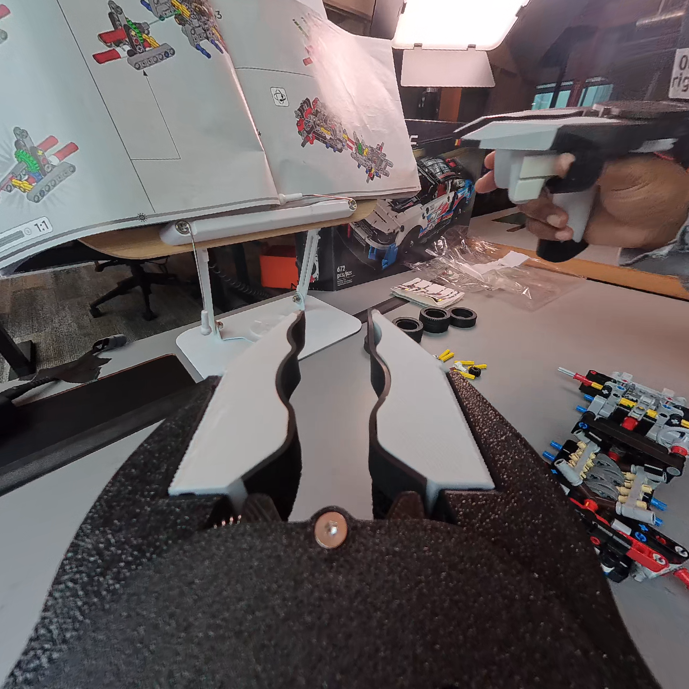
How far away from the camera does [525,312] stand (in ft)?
1.518

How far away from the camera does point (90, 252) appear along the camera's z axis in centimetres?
123.5

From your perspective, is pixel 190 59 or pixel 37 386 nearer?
pixel 190 59

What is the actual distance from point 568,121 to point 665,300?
483mm

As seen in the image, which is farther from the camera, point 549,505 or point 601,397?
point 601,397

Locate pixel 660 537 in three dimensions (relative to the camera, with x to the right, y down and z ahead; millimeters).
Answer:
(184, 113, 169)

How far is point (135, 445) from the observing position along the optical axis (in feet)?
0.836

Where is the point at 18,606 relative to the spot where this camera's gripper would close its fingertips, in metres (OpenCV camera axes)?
(-0.186, 0.163, 0.012)

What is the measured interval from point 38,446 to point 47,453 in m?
0.017

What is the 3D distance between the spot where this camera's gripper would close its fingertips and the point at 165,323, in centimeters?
204.4

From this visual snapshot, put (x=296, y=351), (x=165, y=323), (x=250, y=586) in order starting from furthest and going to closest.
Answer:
(x=165, y=323)
(x=296, y=351)
(x=250, y=586)

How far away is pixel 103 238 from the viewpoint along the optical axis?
0.222 meters

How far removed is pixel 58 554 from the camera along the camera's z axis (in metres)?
0.186

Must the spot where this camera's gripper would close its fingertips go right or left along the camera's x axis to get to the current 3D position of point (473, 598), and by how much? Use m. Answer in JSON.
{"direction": "right", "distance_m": 0.020}

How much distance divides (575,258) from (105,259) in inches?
71.37

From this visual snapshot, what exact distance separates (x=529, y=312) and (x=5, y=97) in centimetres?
59.4

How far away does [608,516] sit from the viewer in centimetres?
18.1

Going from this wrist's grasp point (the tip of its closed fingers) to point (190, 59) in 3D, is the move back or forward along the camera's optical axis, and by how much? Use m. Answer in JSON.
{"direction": "forward", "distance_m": 0.079}

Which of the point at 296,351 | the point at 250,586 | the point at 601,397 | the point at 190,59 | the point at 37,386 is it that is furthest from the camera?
the point at 37,386

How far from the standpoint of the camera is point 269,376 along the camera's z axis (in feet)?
0.305

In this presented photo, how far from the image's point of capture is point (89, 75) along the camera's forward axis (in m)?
0.197

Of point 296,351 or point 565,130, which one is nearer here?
point 296,351

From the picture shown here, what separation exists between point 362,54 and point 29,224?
1.358 feet

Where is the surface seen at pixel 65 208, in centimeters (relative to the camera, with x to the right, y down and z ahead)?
(-19.0, -9.3, 19.7)

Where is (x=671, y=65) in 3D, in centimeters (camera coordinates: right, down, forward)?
(405.9, -345.8, 358.7)

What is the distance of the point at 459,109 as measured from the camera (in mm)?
569

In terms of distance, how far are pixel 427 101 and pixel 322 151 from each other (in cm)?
42.6
